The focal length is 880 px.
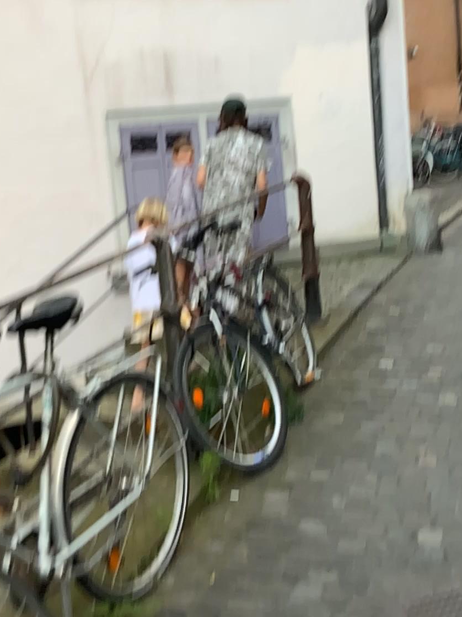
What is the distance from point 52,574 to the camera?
96.1 inches

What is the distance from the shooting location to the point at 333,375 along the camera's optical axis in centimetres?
484

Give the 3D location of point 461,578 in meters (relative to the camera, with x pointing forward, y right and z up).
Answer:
(2.81, 0.70, -0.82)

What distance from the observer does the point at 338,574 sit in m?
2.86

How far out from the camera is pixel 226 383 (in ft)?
12.8

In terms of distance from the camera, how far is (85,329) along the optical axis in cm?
267

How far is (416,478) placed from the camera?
350cm

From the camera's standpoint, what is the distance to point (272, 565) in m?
2.94

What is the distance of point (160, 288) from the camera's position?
11.8 feet

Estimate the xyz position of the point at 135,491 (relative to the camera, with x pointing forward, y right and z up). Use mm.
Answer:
(2861, -310, -588)

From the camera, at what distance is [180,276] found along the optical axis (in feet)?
12.1

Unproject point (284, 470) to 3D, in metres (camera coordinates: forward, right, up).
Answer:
(3.70, 0.22, -0.67)
